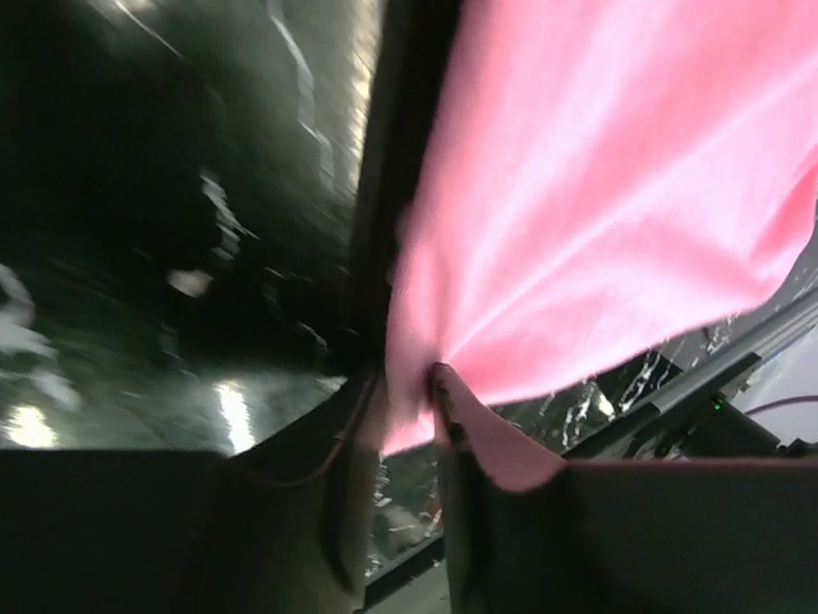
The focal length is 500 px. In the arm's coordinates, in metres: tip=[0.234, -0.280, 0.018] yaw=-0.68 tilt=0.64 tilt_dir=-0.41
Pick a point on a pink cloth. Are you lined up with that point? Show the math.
Pink cloth: pixel (615, 198)
Spot straight below the gripper: (404, 375)
Offset right in the image ~ 0.082 m
Offset up in the image ~ 0.035 m
Image right, in the arm's axes = (cos(yaw), sin(yaw)) = (cos(-0.68), sin(-0.68)) = (0.778, -0.629)
Image up, in the arm's axes = (-sin(yaw), cos(yaw)) = (0.629, 0.778)
Move = offset right * image right + offset up * image up = 0.082 * (0.778, -0.629) + 0.035 * (0.629, 0.778) = (0.086, -0.024) m
Target = tip + move = (0.234, -0.280) + (0.086, -0.024) = (0.320, -0.304) m
Distance to move = sqrt(0.086**2 + (-0.024)**2) = 0.089 m
Lined up (within 0.02 m)? 0.089 >= 0.02, so no
